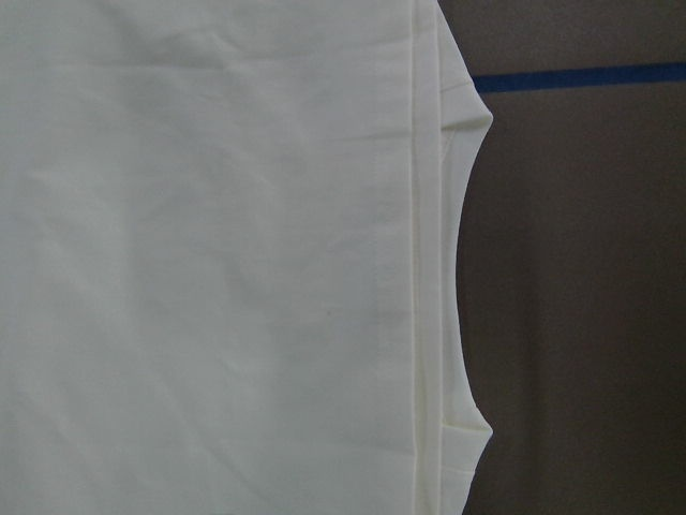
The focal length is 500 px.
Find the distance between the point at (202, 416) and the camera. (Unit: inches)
10.6 in.
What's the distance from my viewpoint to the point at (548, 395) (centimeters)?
25.2 cm.
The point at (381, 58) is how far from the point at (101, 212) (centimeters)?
18.1 cm.
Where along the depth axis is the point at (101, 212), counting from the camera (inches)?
11.2 in.
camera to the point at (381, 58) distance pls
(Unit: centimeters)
27.3 cm.
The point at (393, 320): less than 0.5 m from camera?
Yes.
